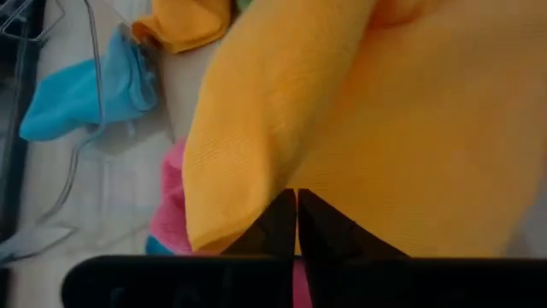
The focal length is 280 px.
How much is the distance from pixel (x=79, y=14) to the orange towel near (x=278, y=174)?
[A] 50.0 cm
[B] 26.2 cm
[A]
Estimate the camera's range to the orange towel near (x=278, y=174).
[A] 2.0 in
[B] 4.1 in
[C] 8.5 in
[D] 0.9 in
[B]
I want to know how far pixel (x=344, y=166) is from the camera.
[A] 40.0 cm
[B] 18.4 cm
[B]
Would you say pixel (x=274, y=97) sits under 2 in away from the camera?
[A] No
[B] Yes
[A]
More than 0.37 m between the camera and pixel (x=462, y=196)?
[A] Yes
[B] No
[B]
